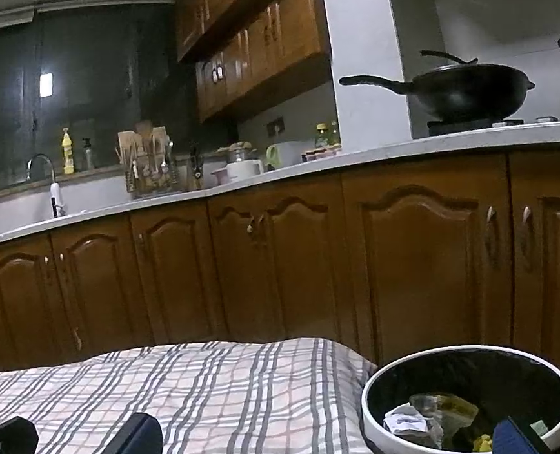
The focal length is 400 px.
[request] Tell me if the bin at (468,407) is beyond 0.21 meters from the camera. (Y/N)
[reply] Y
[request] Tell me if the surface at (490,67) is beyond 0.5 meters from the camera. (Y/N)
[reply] Y
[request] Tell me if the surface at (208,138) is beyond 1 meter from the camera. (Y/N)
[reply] Y
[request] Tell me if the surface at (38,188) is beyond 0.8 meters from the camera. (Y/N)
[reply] Y
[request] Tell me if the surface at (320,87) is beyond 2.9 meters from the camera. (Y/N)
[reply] N
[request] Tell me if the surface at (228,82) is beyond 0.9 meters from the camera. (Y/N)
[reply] Y
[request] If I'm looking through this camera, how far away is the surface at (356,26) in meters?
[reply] 1.28 meters
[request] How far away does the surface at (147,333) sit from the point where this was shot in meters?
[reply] 1.61 meters
